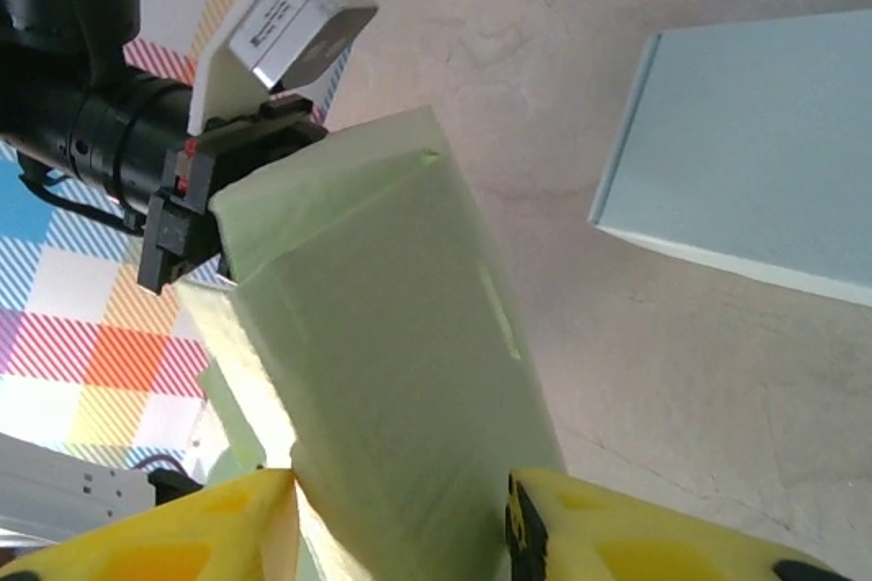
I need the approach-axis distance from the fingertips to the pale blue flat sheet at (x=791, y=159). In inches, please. Roughly 6.9 in.
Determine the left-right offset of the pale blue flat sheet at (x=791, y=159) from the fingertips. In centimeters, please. About 15.6 cm to the right.
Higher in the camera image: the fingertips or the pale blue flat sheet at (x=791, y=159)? In the camera image, the pale blue flat sheet at (x=791, y=159) appears higher than the fingertips.
